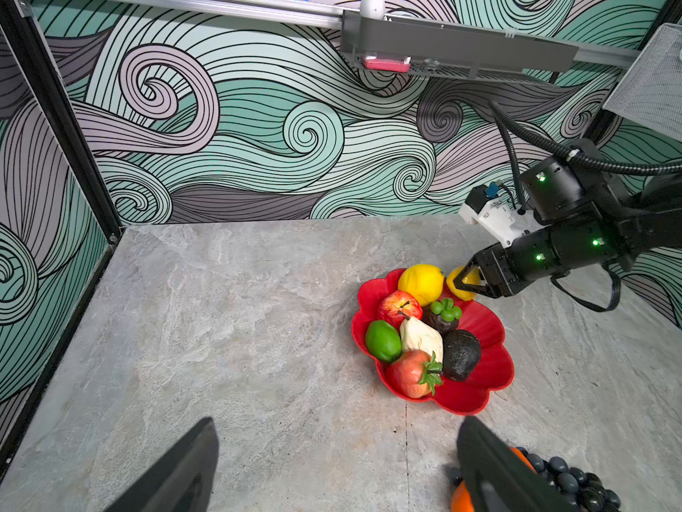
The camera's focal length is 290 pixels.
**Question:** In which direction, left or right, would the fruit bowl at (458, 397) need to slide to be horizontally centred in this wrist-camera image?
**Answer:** left

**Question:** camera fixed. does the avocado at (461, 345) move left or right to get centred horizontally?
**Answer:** left

